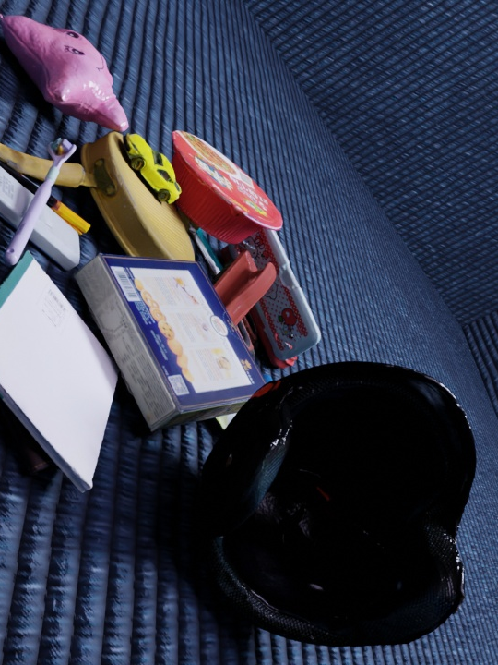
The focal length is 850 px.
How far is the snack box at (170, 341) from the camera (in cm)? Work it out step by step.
Edge pixels: (123, 256), (206, 420)
Real size across the view ≈ 19.1 cm
Size in pixels = √((206 - 123)² + (420 - 256)²) = 184 px
Depth = focal length × real size / size in pixels = 850 × 19.1 / 184 = 88.2 cm
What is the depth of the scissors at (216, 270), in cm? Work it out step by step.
Edge pixels: (192, 224), (252, 353)
Real size across the view ≈ 19.1 cm
Size in pixels = √((252 - 192)² + (353 - 224)²) = 142 px
Depth = focal length × real size / size in pixels = 850 × 19.1 / 142 = 114.3 cm
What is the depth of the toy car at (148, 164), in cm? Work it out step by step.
Edge pixels: (126, 134), (177, 199)
Real size across the view ≈ 9.9 cm
Size in pixels = √((177 - 126)² + (199 - 134)²) = 83 px
Depth = focal length × real size / size in pixels = 850 × 9.9 / 83 = 101.4 cm
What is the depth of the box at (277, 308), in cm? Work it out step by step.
Edge pixels: (246, 238), (299, 355)
Real size across the view ≈ 18.6 cm
Size in pixels = √((299 - 246)² + (355 - 238)²) = 128 px
Depth = focal length × real size / size in pixels = 850 × 18.6 / 128 = 123.5 cm
